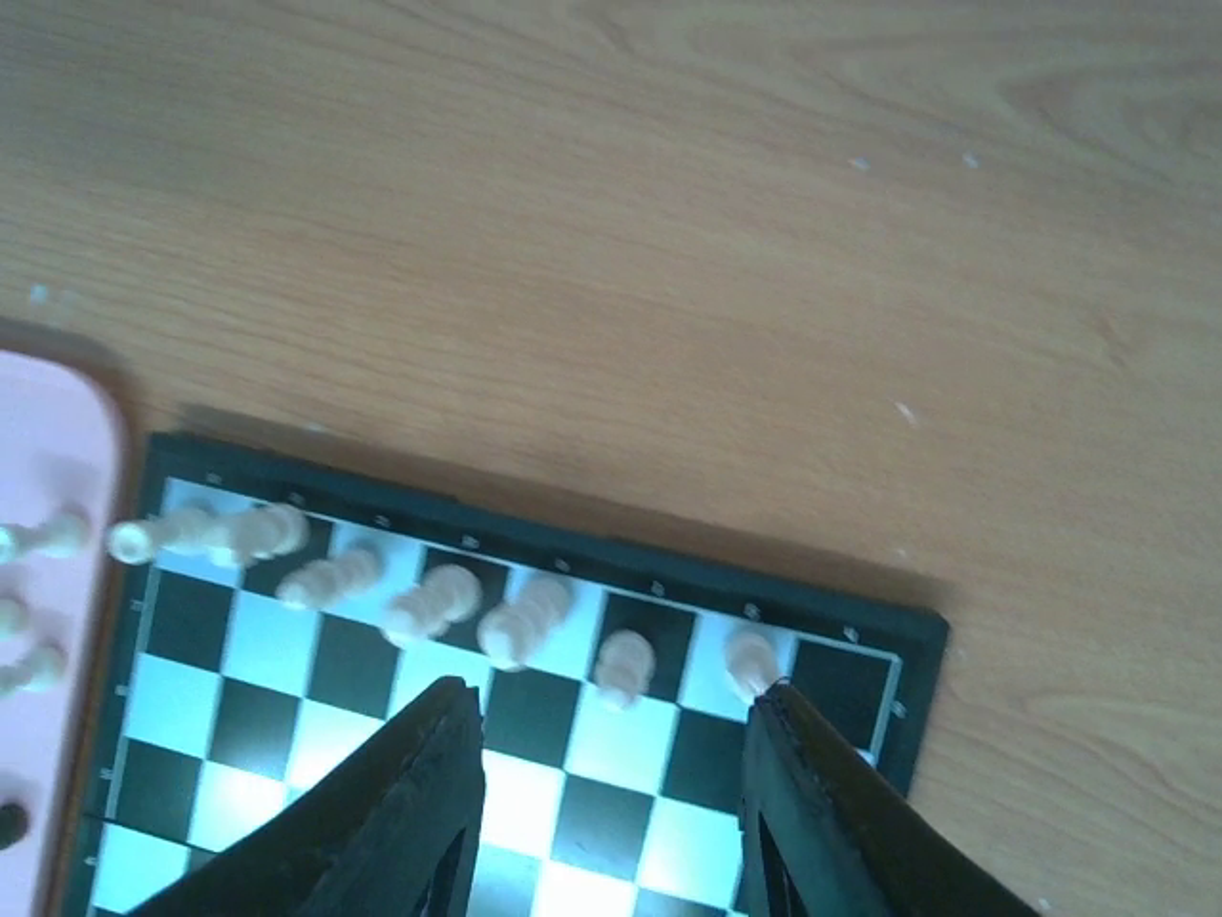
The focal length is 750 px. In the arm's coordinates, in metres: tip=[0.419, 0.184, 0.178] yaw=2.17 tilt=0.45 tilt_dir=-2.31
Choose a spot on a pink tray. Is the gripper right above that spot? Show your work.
Pink tray: pixel (62, 430)
Going straight down, the gripper lands at: (673, 555)
Error right in the image ≈ -0.233 m
Error up in the image ≈ 0.039 m
Image right, in the arm's axes = (cos(yaw), sin(yaw)) = (cos(2.17), sin(2.17)) = (-0.564, 0.826)
Image up, in the arm's axes = (-sin(yaw), cos(yaw)) = (-0.826, -0.564)
Move = error right × image right + error up × image up = -0.233 × (-0.564, 0.826) + 0.039 × (-0.826, -0.564) = (0.099, -0.214) m
Target = tip + move = (0.419, 0.184) + (0.099, -0.214) = (0.518, -0.030) m
Distance to move = √(0.099² + (-0.214)²) = 0.236 m
Lined up (within 0.02 m)? 0.236 ≥ 0.02, so no
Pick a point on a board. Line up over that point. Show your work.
Board: pixel (239, 696)
Going straight down, the gripper lands at: (673, 555)
Error right in the image ≈ -0.152 m
Error up in the image ≈ -0.054 m
Image right, in the arm's axes = (cos(yaw), sin(yaw)) = (cos(2.17), sin(2.17)) = (-0.564, 0.826)
Image up, in the arm's axes = (-sin(yaw), cos(yaw)) = (-0.826, -0.564)
Move = error right × image right + error up × image up = -0.152 × (-0.564, 0.826) + (-0.054) × (-0.826, -0.564) = (0.130, -0.095) m
Target = tip + move = (0.419, 0.184) + (0.130, -0.095) = (0.549, 0.089) m
Distance to move = √(0.130² + (-0.095)²) = 0.161 m
Lined up before moving (within 0.02 m)? 0.161 ≥ 0.02, so no
